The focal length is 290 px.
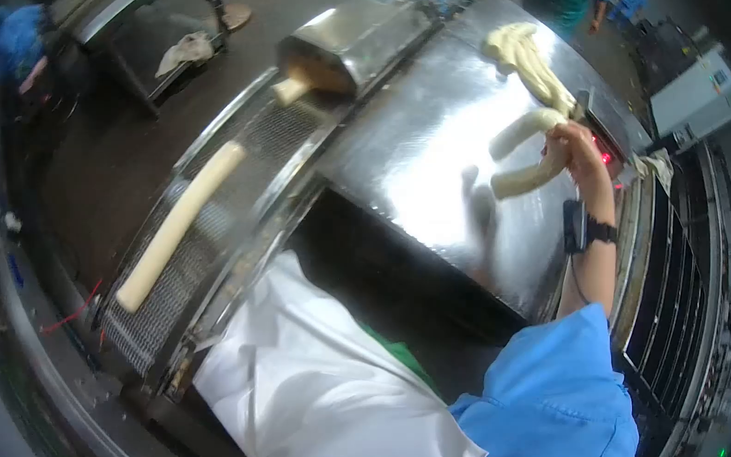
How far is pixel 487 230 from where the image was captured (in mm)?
528

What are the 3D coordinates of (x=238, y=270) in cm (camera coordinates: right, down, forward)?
(-29.8, 10.0, 61.8)

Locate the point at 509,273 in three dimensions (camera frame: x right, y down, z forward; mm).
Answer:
(287, 90, 511)

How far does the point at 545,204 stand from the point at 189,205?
2.474 feet

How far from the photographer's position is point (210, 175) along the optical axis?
455mm

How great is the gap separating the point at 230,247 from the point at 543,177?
542 millimetres

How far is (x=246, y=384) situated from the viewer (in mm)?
497

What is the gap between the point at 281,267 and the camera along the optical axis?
647mm

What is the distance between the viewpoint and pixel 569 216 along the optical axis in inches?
11.97

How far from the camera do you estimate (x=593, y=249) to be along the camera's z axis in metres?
0.283

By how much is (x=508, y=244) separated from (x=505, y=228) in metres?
0.032

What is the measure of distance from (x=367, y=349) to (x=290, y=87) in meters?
0.510

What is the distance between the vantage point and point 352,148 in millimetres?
525

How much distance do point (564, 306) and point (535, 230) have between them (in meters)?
0.267

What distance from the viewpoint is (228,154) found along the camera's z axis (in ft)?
1.550

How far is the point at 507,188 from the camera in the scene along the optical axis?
46.3cm

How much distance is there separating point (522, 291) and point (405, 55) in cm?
59.9

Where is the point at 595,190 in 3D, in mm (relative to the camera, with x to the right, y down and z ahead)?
(331, -53, 306)
